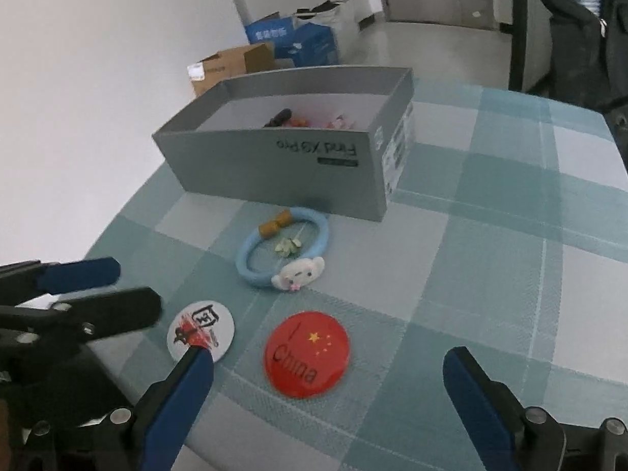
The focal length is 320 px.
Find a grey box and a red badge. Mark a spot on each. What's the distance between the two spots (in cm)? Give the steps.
Grey box: at (291, 159), depth ≈ 17.2 cm
Red badge: at (305, 355), depth ≈ 13.6 cm
Offset in the image plane ≈ 10.1 cm
Depth offset = 17.2 − 13.6 = 3.6 cm
Distance = √(offset in the image plane² + depth offset²) = √(10.1² + 3.6²) = 10.7 cm
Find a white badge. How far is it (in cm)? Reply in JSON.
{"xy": [200, 323], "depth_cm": 16.2}
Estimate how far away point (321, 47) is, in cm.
110.4
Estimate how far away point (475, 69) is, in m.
1.17
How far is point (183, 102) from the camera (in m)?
0.95
